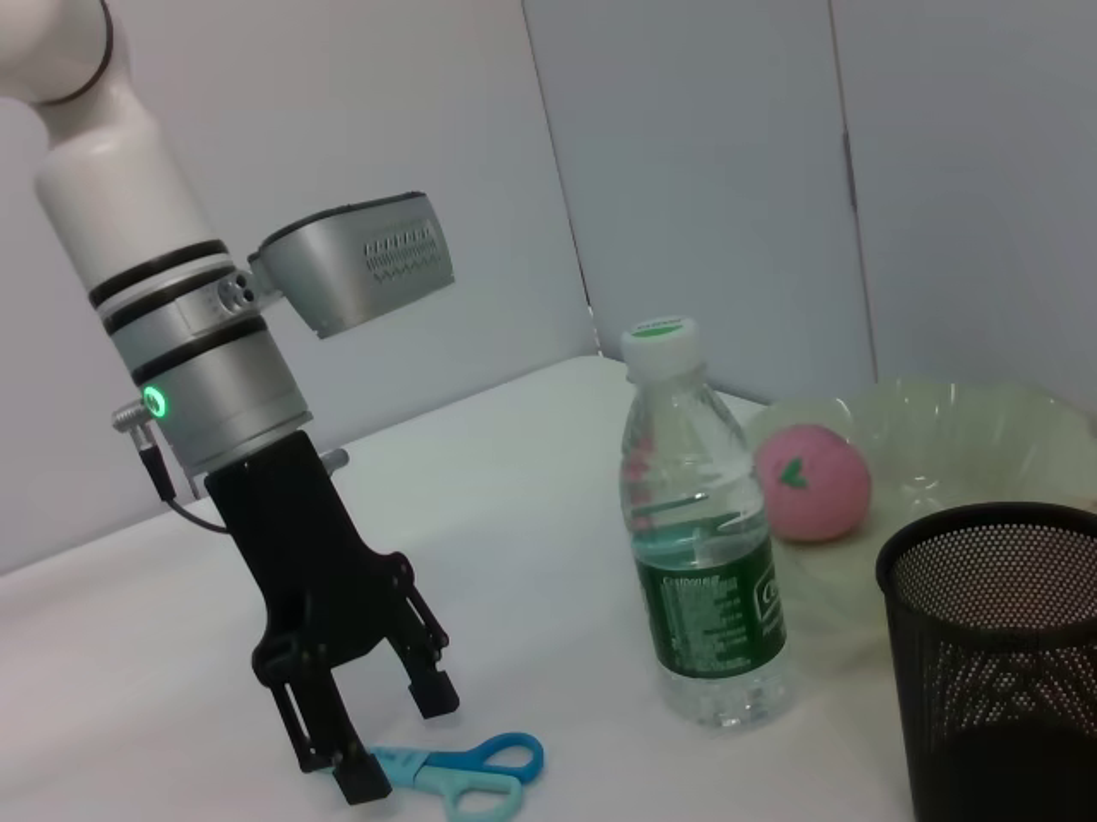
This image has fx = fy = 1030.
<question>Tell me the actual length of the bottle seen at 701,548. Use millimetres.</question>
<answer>182 mm or so.</answer>
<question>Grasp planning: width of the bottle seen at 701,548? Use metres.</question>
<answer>It measures about 0.056 m.</answer>
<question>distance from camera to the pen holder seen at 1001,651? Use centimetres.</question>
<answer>Looks like 31.1 cm.</answer>
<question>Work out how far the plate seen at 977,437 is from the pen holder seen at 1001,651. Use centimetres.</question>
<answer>roughly 29.6 cm</answer>
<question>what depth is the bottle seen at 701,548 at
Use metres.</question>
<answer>The bottle seen at 701,548 sits about 0.424 m away.</answer>
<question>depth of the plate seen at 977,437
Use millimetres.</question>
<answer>The plate seen at 977,437 sits about 583 mm away.</answer>
